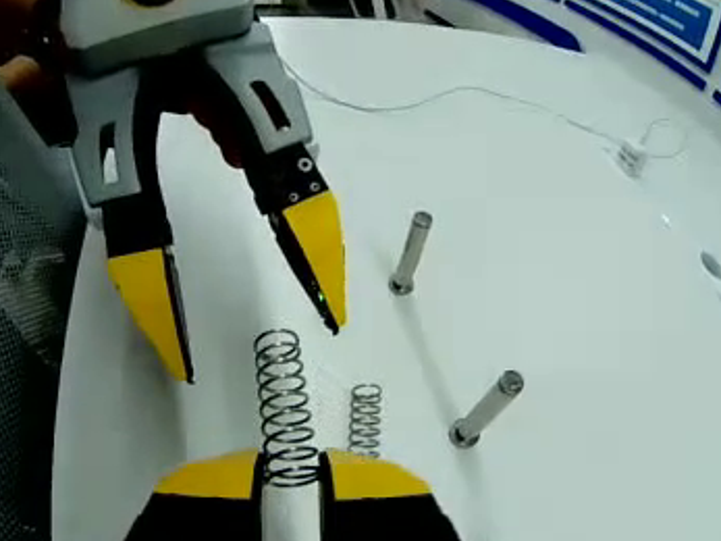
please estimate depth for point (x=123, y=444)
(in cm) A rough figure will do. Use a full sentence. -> In camera coordinates, point (x=123, y=444) has a depth of 18 centimeters.
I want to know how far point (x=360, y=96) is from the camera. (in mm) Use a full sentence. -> Measured from the camera, point (x=360, y=96) is 481 millimeters away.
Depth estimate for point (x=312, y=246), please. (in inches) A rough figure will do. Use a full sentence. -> The camera sees point (x=312, y=246) at a depth of 6 inches.
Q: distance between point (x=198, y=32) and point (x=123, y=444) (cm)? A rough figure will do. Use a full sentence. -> Point (x=198, y=32) and point (x=123, y=444) sit about 19 centimeters from each other.
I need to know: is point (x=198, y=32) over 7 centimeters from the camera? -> yes
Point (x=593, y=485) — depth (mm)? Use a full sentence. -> From the viewpoint of this photo, point (x=593, y=485) is 206 millimeters away.
